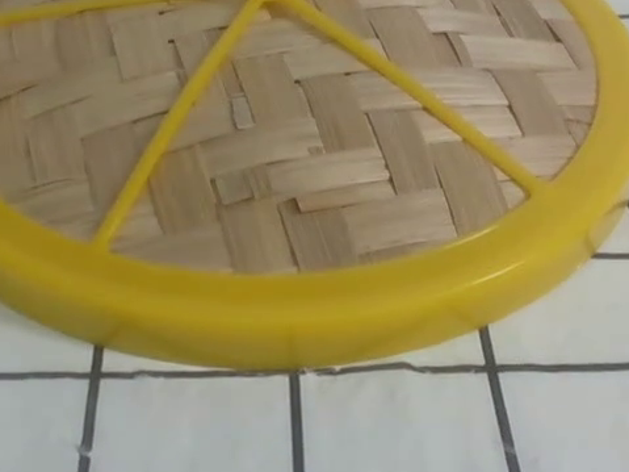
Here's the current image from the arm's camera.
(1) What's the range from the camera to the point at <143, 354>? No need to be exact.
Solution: 296 mm.
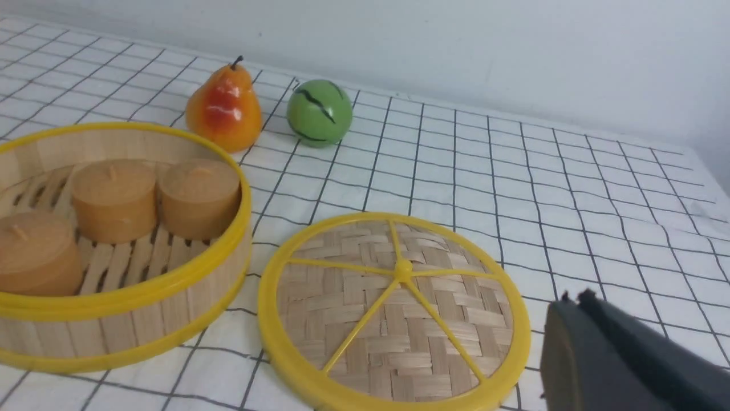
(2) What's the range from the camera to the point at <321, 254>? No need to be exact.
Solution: 452 mm.
